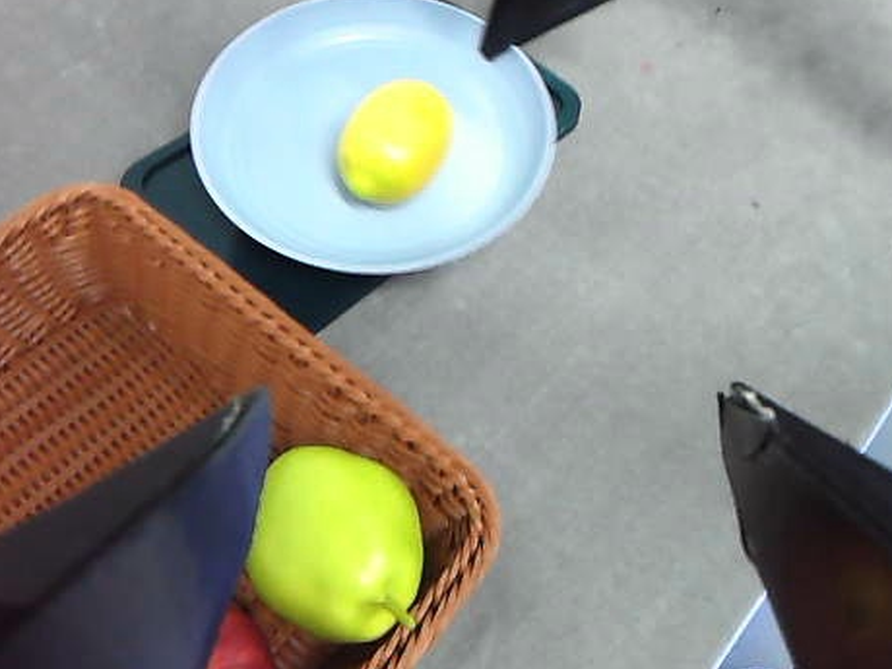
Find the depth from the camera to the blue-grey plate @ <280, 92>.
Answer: About 58.9 centimetres.
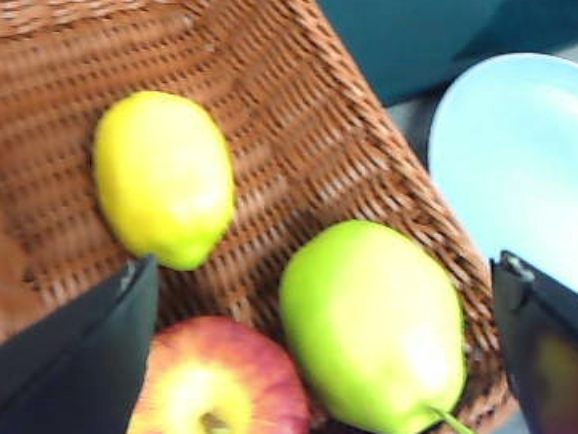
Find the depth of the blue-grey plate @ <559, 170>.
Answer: About 45.6 centimetres.
